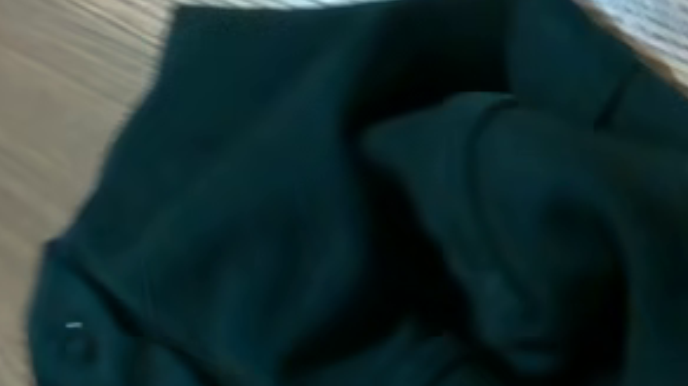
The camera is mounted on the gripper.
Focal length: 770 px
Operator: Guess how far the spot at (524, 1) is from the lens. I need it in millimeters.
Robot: Roughly 160 mm
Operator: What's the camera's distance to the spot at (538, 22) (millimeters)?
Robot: Roughly 158 mm
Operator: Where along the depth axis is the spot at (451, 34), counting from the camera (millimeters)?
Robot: Roughly 162 mm
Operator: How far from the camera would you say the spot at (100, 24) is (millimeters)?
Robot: Roughly 246 mm
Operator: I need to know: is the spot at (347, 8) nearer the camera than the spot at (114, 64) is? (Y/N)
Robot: Y
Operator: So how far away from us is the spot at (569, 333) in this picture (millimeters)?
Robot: Roughly 132 mm
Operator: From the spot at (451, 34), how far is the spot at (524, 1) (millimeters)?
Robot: Roughly 16 mm
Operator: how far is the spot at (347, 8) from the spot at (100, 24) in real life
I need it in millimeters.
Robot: Roughly 102 mm
